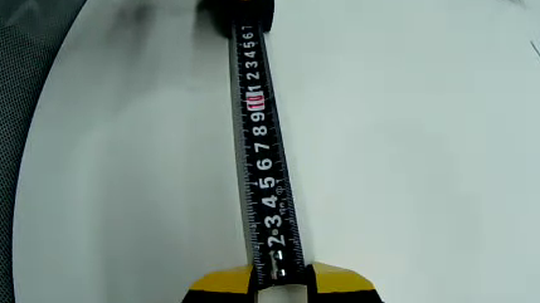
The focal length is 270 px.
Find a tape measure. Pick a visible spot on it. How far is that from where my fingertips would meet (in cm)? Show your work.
Where the fingertips would meet: pixel (281, 262), depth ≈ 12.5 cm
Tape measure: pixel (266, 190), depth ≈ 13.2 cm
Ahead = object depth - fingertip depth = 13.2 - 12.5 = 0.7 cm
Right of the fingertips ≈ -0.8 cm
Down from the fingertips ≈ -3.7 cm
Total distance = √(ahead² + right² + down²) = √(0.7² + (-0.8)² + (-3.7)²) = 3.8 cm
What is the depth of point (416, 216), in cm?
13.4
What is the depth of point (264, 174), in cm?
13.5
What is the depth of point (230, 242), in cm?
13.3
